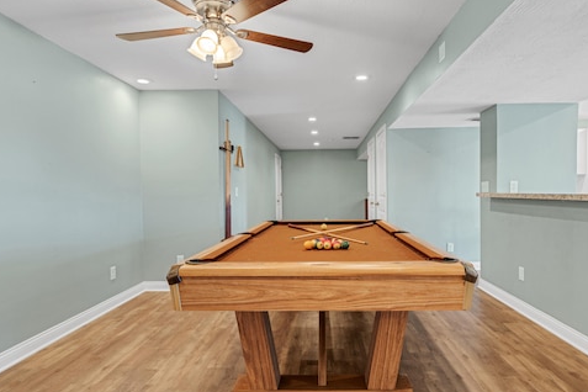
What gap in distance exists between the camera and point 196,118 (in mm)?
4000

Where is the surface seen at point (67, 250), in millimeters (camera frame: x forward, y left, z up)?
(2935, 1816, -445)

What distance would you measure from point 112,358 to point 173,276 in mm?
1468

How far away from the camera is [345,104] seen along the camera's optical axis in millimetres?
4615

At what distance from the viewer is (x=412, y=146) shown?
15.6ft

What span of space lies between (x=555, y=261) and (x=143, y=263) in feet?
13.1

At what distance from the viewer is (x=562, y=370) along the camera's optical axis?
1.98 m

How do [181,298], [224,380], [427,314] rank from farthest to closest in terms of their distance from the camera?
[427,314], [224,380], [181,298]

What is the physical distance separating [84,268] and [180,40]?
82.0 inches

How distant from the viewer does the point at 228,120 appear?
4426mm

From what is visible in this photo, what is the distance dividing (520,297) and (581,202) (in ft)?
3.64

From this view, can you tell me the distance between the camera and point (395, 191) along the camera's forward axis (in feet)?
15.5

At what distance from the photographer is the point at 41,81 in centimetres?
272

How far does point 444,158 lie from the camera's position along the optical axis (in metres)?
4.74

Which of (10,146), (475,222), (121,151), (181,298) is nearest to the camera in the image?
(181,298)

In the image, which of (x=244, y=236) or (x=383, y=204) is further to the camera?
(x=383, y=204)

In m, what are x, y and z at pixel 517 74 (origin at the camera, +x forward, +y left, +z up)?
(2.53, -1.70, 0.92)

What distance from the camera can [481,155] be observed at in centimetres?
379

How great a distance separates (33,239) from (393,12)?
2.94 meters

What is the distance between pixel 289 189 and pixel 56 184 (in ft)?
22.4

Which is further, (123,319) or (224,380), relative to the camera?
(123,319)

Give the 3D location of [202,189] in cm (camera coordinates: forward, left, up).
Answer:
(398, 101, 7)

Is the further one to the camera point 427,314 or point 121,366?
point 427,314
